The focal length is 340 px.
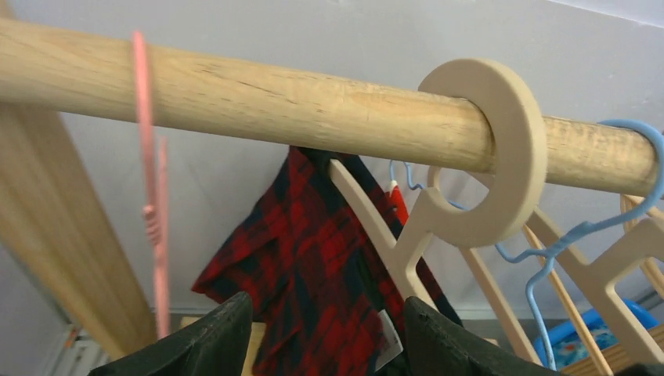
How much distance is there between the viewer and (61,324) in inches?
20.67

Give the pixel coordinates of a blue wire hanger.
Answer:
(579, 227)

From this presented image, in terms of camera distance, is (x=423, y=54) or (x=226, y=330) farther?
(x=423, y=54)

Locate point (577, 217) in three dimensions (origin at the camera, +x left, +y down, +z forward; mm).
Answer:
(-506, 56, 689)

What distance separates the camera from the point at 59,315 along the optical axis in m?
0.521

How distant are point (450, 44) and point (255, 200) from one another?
1.080 feet

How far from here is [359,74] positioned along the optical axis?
1.291ft

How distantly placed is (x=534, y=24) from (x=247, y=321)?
0.420 metres

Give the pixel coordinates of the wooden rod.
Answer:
(274,102)

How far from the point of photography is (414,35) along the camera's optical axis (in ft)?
1.183

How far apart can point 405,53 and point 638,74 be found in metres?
0.308

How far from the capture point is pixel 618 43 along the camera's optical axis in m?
0.388

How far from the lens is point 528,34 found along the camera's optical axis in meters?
0.370

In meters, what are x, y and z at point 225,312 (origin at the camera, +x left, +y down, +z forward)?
(0.028, 0.032, 0.089)

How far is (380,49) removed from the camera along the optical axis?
370 mm

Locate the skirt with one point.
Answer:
(313,266)

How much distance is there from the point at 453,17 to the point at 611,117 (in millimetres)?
311

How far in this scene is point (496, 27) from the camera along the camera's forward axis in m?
0.362

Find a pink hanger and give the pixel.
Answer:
(149, 157)
